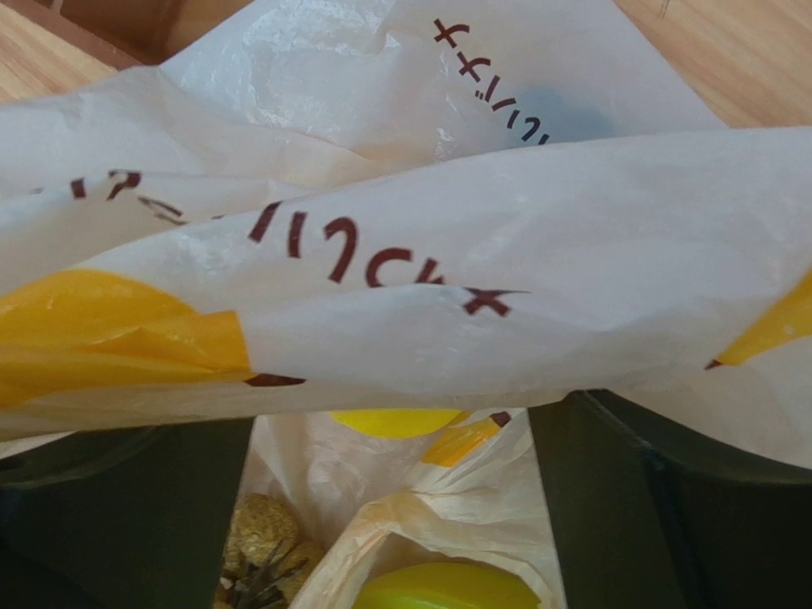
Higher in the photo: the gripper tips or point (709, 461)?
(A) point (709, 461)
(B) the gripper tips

B

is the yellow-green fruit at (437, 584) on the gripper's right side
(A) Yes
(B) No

A

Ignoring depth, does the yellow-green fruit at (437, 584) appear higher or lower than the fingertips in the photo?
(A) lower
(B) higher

A

